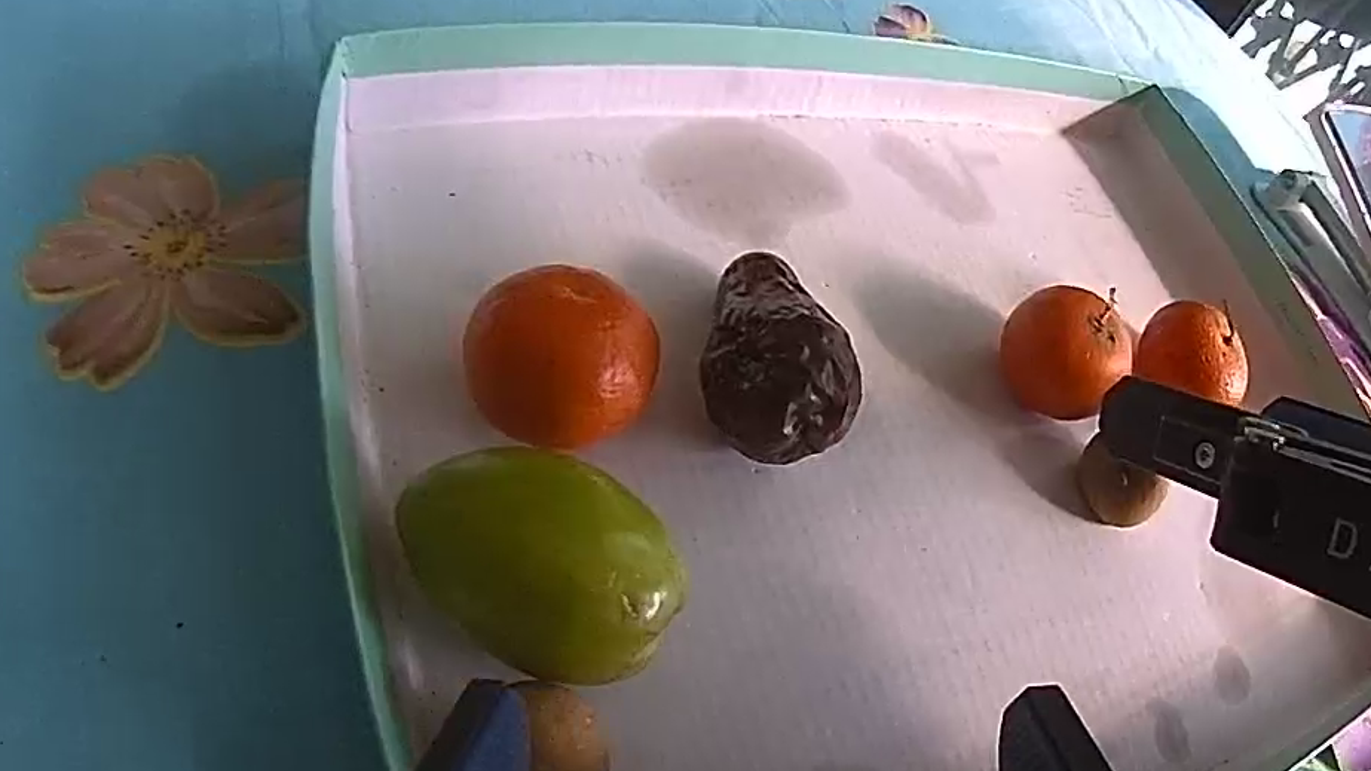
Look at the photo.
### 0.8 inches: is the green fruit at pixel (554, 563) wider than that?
yep

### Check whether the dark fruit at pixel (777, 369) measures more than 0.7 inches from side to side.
yep

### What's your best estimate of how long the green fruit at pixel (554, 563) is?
~2.0 inches

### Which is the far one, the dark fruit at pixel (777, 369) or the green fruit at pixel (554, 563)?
the dark fruit

